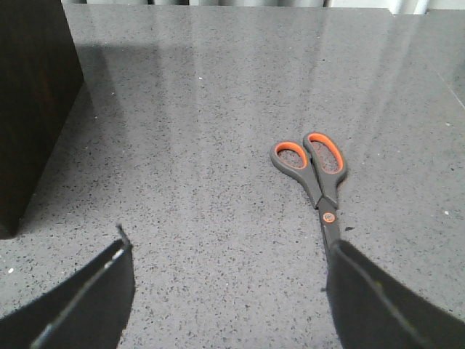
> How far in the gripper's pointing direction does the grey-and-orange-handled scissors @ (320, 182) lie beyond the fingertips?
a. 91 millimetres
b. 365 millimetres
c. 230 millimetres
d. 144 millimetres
c
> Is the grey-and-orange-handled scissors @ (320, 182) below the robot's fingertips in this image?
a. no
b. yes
a
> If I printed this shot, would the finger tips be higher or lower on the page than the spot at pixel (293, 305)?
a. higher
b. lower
a
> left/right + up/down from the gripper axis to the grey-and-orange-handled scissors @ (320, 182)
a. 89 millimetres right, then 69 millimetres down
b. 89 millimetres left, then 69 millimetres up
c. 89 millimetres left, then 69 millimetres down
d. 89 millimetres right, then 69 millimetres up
a
